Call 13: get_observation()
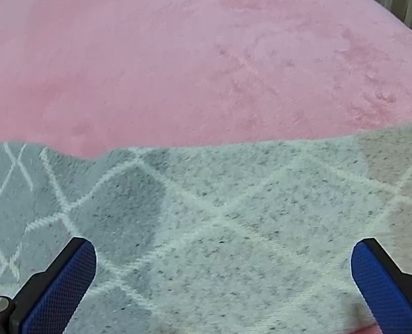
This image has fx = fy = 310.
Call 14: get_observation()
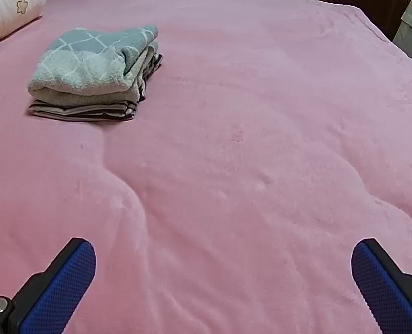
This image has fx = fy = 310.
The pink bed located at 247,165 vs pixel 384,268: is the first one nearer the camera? no
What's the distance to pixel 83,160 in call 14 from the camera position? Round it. around 46 centimetres
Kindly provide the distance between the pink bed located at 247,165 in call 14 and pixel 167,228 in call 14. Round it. around 16 centimetres
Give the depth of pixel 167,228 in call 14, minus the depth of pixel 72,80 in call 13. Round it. 6 centimetres
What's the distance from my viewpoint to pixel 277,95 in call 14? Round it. around 63 centimetres
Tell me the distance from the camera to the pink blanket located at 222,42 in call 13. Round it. around 30 centimetres
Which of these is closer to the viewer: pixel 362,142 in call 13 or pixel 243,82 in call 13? pixel 362,142 in call 13
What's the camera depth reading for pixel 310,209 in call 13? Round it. around 18 centimetres
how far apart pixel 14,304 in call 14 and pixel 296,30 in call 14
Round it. around 112 centimetres
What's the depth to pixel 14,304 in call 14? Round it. around 7 centimetres
